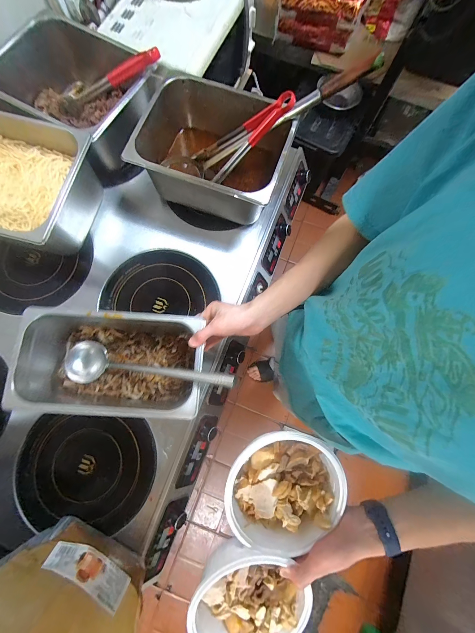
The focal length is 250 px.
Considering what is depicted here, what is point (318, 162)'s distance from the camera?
1371mm

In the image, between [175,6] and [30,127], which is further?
[175,6]

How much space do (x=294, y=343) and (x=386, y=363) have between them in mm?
214

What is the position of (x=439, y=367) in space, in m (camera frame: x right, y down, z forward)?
(0.178, 0.045, 0.224)

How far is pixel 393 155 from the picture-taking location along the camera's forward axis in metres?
0.295

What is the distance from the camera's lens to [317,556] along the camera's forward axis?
0.341 m

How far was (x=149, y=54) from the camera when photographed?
55.4cm

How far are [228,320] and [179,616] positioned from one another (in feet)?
5.647

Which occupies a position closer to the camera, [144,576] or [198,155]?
[144,576]

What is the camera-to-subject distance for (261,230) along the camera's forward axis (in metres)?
0.697

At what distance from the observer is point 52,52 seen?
2.229ft

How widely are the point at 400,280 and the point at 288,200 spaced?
0.545 metres

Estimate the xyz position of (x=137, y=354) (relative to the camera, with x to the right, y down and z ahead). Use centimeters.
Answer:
(-21.3, 8.0, 54.3)

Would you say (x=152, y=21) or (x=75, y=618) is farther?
(x=152, y=21)

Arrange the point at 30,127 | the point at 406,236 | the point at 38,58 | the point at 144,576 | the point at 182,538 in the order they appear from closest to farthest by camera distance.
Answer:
the point at 406,236 < the point at 144,576 < the point at 30,127 < the point at 38,58 < the point at 182,538

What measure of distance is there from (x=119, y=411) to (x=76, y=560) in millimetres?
271

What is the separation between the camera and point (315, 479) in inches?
14.97

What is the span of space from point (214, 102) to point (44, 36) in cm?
47.8

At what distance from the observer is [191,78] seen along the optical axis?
59.3cm

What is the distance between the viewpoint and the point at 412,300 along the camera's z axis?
22.6 centimetres

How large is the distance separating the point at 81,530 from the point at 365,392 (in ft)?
1.865

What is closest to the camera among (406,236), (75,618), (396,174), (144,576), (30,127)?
(406,236)

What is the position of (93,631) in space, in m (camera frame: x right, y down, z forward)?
(-0.211, 0.462, 0.374)
